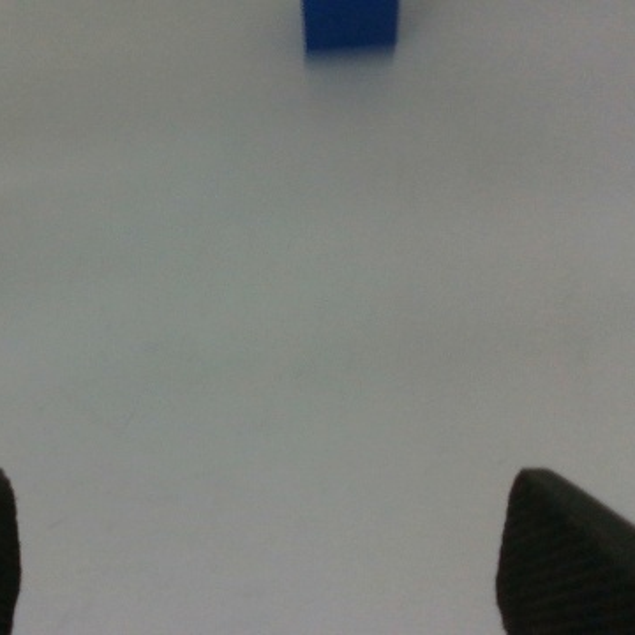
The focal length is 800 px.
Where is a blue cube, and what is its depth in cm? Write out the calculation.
Location: (353, 27)
Edge pixels: (304, 26), (395, 26)
Apparent span = 395 - 304 = 91 px
True span ≈ 5.0 cm
Distance from the camera = focal length * true span / apparent span = 800 * 5.0 / 91 = 44.0 cm
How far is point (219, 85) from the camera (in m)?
0.46
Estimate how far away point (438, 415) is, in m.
0.36
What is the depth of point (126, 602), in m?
0.35
